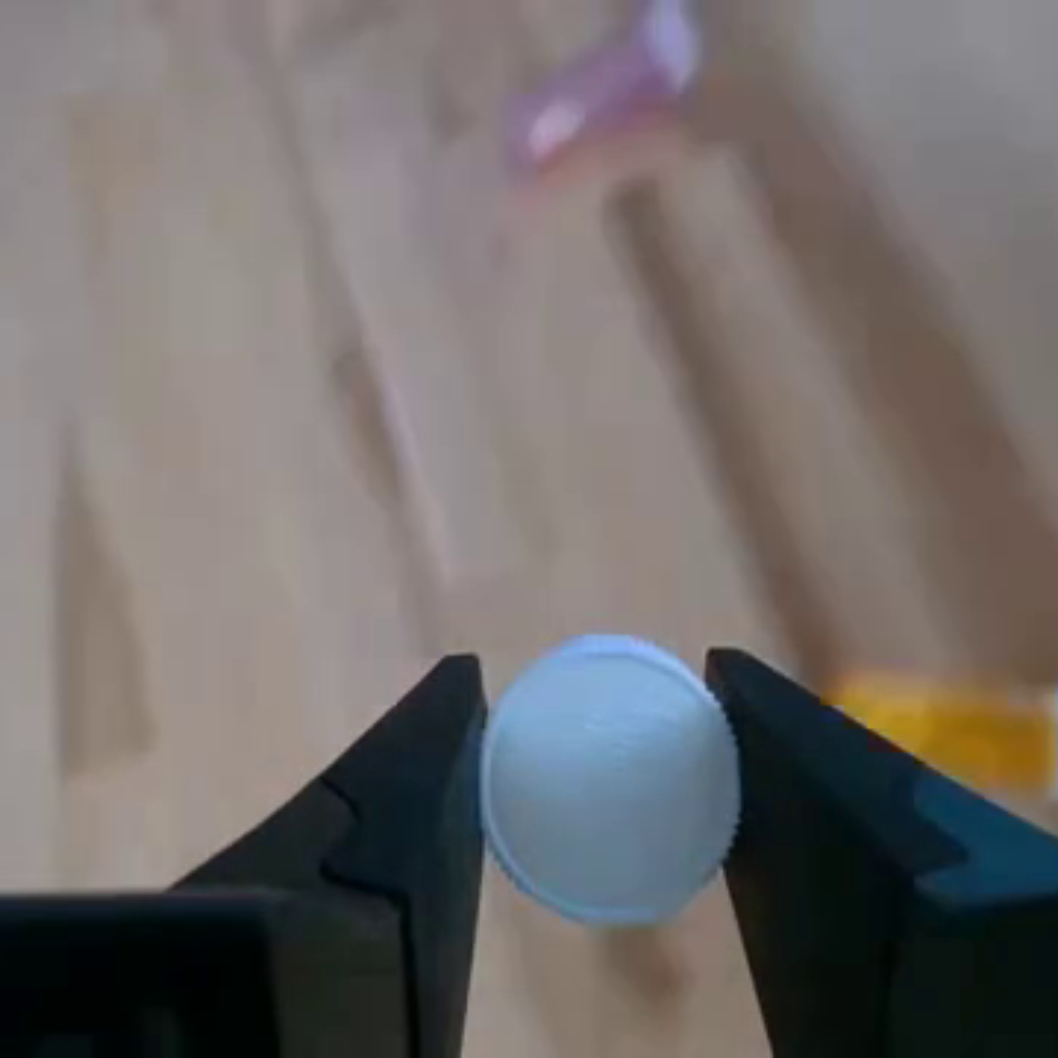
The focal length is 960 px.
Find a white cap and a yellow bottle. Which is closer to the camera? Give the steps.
White cap: pixel (612, 753), depth ≈ 8.8 cm
Yellow bottle: pixel (1015, 739), depth ≈ 24.4 cm
Comparison: 8.8 < 24.4
Closer to the camera: white cap
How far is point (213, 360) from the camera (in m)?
0.317
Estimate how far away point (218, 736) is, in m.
0.280
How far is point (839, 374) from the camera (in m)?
0.289
